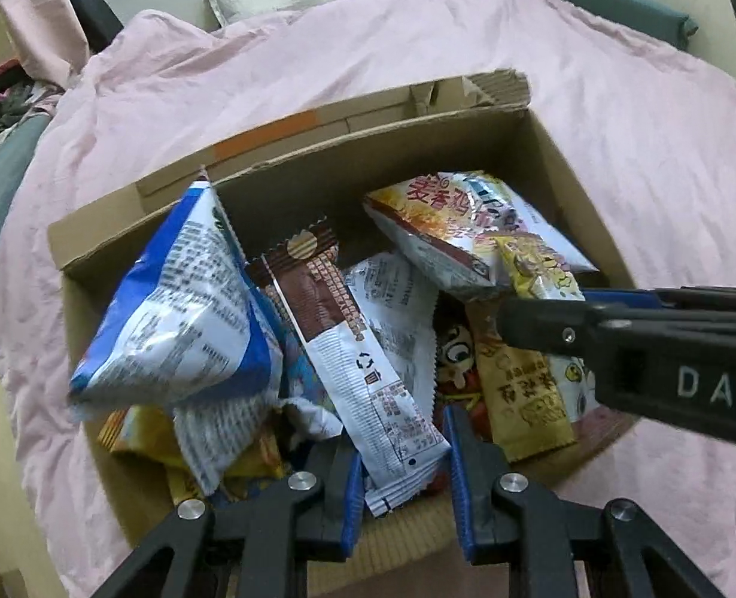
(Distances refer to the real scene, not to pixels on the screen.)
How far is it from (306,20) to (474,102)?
75.9 centimetres

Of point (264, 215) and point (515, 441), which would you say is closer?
point (515, 441)

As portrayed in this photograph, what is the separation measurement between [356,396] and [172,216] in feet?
0.34

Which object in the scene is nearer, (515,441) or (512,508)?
(512,508)

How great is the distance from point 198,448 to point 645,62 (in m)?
1.00

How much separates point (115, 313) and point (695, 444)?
1.148 feet

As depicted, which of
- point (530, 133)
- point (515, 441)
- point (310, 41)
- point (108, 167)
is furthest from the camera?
point (310, 41)

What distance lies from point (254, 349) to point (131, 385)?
50mm

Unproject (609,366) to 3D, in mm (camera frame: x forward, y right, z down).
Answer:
(60, 47, 13)

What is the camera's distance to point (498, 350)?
0.18 meters

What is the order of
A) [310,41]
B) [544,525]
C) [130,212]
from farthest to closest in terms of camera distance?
[310,41], [130,212], [544,525]

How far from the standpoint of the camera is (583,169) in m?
0.34

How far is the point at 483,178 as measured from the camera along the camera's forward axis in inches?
7.03

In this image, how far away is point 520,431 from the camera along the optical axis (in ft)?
0.54

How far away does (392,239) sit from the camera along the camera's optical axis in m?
0.20

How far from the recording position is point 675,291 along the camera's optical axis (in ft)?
0.37

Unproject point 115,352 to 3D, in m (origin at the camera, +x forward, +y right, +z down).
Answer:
(0.096, -0.081, 0.015)

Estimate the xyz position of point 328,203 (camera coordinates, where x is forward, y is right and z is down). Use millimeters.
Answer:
(212, -24, -56)

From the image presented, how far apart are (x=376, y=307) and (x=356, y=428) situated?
87 millimetres

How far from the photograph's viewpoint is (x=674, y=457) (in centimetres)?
17.6

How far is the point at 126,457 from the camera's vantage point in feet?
0.47

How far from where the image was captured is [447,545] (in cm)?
12.0

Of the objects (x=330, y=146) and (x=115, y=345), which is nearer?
(x=115, y=345)
